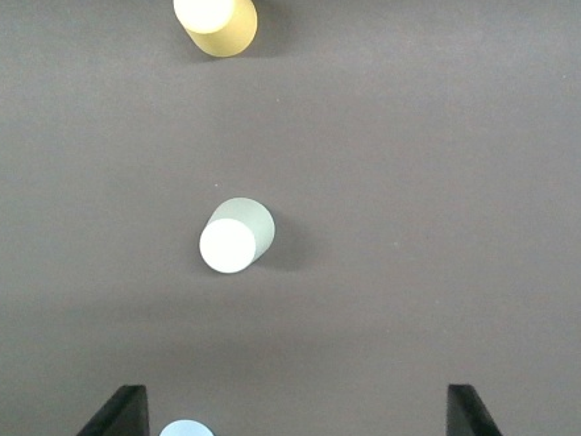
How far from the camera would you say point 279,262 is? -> About 596 mm.
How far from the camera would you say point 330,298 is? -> About 598 mm.
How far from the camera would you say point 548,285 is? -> About 572 mm.
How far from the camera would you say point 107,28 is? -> About 569 mm.
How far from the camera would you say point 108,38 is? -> About 571 mm.
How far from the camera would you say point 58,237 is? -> About 615 mm.
